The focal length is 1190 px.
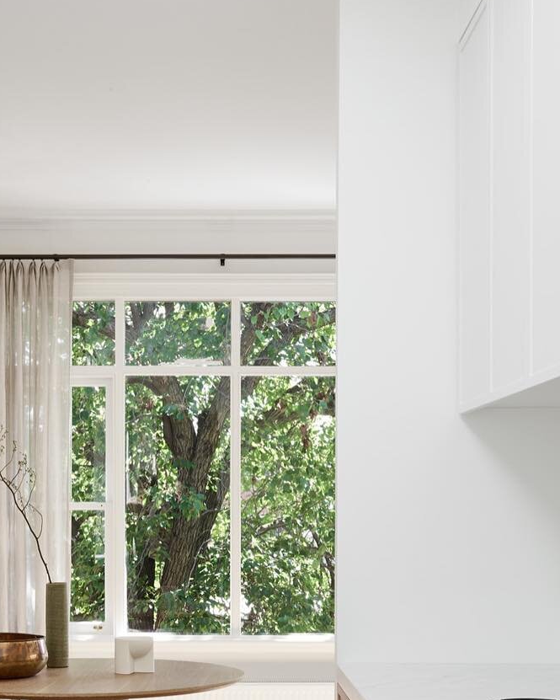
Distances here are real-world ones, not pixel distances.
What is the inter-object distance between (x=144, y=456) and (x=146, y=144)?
1.85 m

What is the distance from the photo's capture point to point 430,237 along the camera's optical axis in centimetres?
325

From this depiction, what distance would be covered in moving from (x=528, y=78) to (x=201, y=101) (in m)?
2.17

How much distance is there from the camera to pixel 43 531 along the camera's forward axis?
586 cm

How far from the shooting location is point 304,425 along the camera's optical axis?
6318 mm

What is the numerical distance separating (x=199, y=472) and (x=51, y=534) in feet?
2.84

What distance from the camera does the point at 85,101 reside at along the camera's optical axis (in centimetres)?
451

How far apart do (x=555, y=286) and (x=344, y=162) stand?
3.57 ft

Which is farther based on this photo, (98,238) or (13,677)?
(98,238)

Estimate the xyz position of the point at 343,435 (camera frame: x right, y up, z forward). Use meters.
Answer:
(0.17, -0.23, 3.17)

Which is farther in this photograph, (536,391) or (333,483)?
(333,483)

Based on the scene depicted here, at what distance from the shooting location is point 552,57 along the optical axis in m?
2.36

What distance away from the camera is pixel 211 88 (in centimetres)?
439

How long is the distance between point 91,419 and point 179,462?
52 centimetres

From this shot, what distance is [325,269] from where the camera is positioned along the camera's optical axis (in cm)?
629

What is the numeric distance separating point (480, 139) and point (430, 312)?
479 millimetres

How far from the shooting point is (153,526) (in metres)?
6.19

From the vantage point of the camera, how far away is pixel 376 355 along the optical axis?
319 centimetres

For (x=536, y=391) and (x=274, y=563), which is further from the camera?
(x=274, y=563)

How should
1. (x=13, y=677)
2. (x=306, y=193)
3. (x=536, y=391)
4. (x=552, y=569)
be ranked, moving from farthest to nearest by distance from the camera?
(x=306, y=193), (x=13, y=677), (x=552, y=569), (x=536, y=391)

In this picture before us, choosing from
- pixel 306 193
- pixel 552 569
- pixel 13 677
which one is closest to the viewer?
pixel 552 569

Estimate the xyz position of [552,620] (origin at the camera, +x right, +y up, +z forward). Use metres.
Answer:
(0.70, -0.70, 3.10)

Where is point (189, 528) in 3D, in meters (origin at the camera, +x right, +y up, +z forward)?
(-0.47, -0.94, 6.21)
